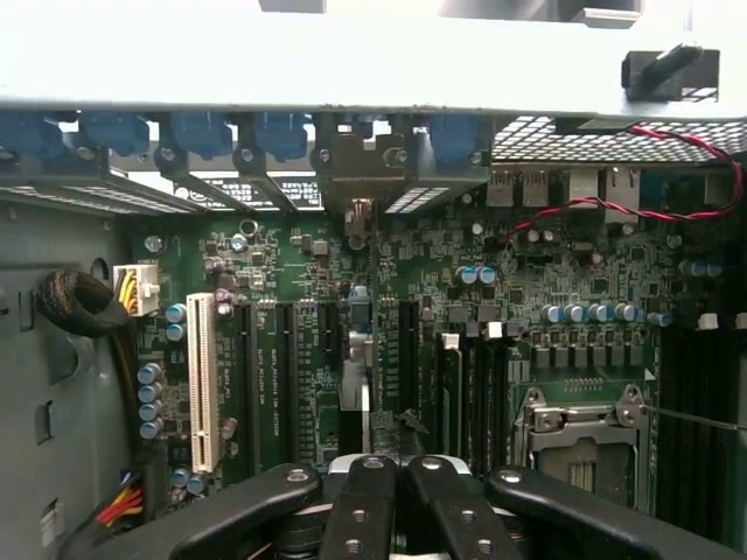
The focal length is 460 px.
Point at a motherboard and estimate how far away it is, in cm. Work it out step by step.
Pixel: (301, 341)
Edge pixels: (139, 337), (660, 342)
Size in the image = sqrt((660 - 139)^2 + (342 - 337)^2) = 521 px
True size ≈ 27.4 cm
Depth = focal length * true size / size in the image = 460 * 27.4 / 521 = 24.2 cm
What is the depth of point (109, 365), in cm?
21.6
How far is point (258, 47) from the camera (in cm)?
7.9
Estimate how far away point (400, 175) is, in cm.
12.3
